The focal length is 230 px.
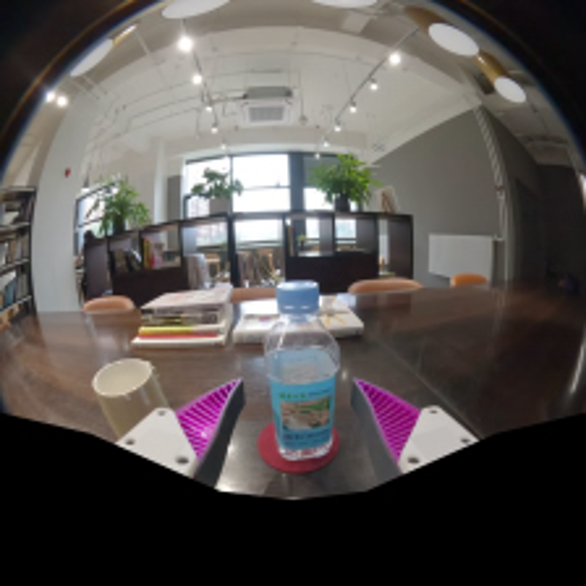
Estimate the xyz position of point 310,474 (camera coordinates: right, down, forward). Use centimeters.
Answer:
(1.6, 17.6, 16.6)

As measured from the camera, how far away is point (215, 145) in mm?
5035

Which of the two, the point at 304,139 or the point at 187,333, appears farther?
the point at 304,139

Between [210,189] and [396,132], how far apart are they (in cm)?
466.0

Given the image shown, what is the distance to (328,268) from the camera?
5.622 feet

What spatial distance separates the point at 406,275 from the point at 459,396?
1890mm

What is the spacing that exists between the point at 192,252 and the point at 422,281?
404.1cm

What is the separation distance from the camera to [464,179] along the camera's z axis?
7.908ft

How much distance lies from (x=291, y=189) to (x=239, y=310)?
19.720ft

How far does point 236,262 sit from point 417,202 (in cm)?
393.0

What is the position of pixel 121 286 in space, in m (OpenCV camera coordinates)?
(-1.428, -0.049, 1.498)

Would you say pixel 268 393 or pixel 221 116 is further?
pixel 221 116

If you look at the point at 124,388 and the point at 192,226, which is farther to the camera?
the point at 192,226

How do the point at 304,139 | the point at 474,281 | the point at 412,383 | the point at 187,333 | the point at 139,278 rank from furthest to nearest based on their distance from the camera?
the point at 304,139 → the point at 139,278 → the point at 474,281 → the point at 187,333 → the point at 412,383

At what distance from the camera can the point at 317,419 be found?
6.69 inches

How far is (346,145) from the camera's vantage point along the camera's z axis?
5.178 meters

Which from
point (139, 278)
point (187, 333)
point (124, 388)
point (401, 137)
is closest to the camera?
point (124, 388)

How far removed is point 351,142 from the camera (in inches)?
203.29

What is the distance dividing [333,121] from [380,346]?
6.138m

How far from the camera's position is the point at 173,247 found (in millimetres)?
5363

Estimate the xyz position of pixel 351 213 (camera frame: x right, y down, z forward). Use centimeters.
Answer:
(45.4, -61.8, 167.5)

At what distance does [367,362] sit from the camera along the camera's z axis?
378 millimetres

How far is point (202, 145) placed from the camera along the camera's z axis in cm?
497.0
